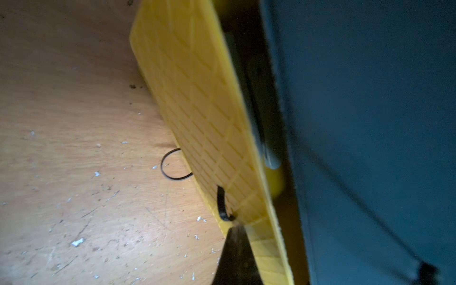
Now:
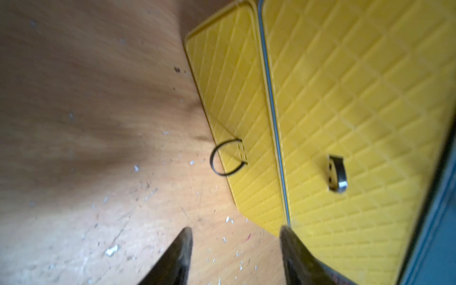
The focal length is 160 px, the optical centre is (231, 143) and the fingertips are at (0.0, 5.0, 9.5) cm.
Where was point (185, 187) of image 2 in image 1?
[148, 189]
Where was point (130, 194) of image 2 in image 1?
[92, 195]
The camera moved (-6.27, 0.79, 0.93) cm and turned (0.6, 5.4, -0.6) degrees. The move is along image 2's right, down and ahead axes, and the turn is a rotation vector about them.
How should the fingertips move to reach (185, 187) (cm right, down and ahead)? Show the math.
Same point in image 1: (148, 189)
Lens distortion: small
With the camera's turn undone = (148, 189) rotated by (-0.6, -5.4, 0.6) degrees = (127, 192)
Parallax in x = 127 − 185 = -58 px
Pixels from centre = 127 − 231 = -104 px
Depth = (focal length × move right − pixels from centre × move ahead) / parallax = (160 × (-6.27) − (-104) × 0.93) / (-58) = (-1003.2 − (-96.72)) / (-58) = -906.48 / (-58) = 15.6 cm
Right of the camera ≈ -4.5 cm
Down from the camera ≈ 4.0 cm
Offset = (right, down, depth) − fingertips = (-4.5, 4.0, 15.6) − (0.0, 5.0, 9.5) = (-4.5, -1.0, 6.1) cm
Would the fingertips close on that exact spot? no
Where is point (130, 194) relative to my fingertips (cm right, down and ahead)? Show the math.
Same point in image 1: (92, 195)
Lens distortion: small
With the camera's turn undone = (92, 195) rotated by (-0.6, -5.4, 0.6) degrees = (62, 200)
Parallax in x = 62 − 130 = -68 px
Pixels from centre = 62 − 231 = -169 px
Depth = (focal length × move right − pixels from centre × move ahead) / parallax = (160 × (-6.27) − (-169) × 0.93) / (-68) = (-1003.2 − (-157.17)) / (-68) = -846.03 / (-68) = 12.4 cm
Right of the camera ≈ -7.9 cm
Down from the camera ≈ 3.7 cm
Offset = (right, down, depth) − fingertips = (-7.9, 3.7, 12.4) − (0.0, 5.0, 9.5) = (-7.9, -1.3, 2.9) cm
Would the fingertips close on that exact spot? no
